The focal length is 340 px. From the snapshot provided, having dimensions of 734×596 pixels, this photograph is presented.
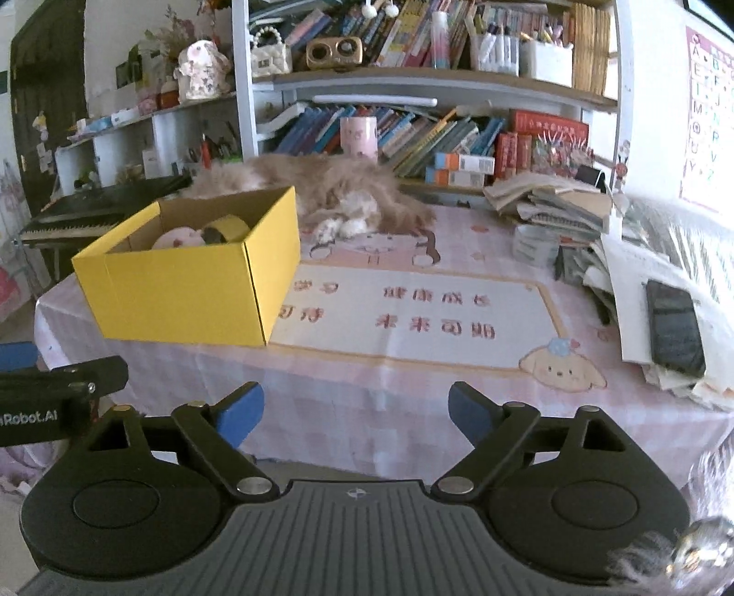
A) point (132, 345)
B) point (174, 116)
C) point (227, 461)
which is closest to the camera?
point (227, 461)

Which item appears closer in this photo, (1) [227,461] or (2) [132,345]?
(1) [227,461]

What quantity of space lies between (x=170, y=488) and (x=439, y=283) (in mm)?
437

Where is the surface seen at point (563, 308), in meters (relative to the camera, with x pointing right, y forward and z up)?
(0.278, 0.396, -0.004)

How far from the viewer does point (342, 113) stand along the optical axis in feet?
2.604

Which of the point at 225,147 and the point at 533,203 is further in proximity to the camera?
the point at 225,147

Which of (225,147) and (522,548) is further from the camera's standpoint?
(225,147)

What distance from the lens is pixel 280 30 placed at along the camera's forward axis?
66.1 cm

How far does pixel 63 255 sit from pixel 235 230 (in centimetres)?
144.1

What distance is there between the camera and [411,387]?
30.1 centimetres

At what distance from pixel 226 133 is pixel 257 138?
0.334 metres

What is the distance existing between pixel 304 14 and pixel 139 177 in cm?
89.6

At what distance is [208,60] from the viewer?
2.275 ft

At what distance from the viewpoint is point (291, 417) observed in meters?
0.356

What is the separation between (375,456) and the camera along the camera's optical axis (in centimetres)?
36.6

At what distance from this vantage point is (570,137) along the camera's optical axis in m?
0.662

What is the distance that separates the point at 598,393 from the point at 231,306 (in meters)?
0.378

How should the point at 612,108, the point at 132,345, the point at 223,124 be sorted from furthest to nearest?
the point at 223,124 → the point at 612,108 → the point at 132,345

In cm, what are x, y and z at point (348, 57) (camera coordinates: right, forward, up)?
(-1.3, 65.7, 58.5)

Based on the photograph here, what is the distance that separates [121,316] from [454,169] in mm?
737

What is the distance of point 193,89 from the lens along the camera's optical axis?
2.321ft

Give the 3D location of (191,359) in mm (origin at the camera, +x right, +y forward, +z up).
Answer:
(-185, 354, -61)

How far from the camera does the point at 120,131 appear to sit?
1.063 meters
